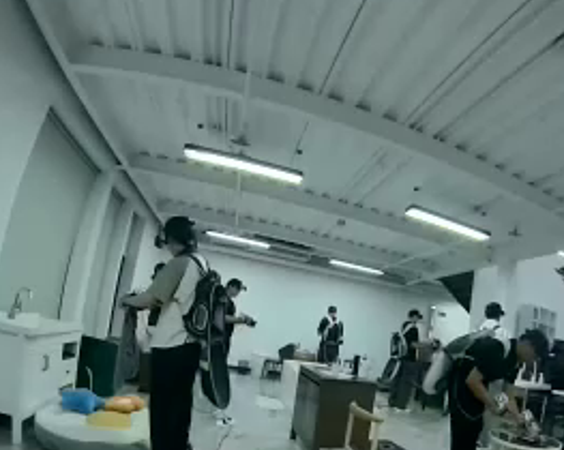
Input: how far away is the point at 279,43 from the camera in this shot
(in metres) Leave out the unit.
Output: 2.16
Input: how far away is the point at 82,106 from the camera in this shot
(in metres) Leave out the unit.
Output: 3.02
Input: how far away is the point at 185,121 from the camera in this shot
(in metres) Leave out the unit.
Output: 3.32
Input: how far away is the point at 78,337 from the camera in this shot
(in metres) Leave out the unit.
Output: 2.68
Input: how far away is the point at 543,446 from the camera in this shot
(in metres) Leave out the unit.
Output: 1.46
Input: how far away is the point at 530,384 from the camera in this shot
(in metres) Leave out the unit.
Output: 2.85
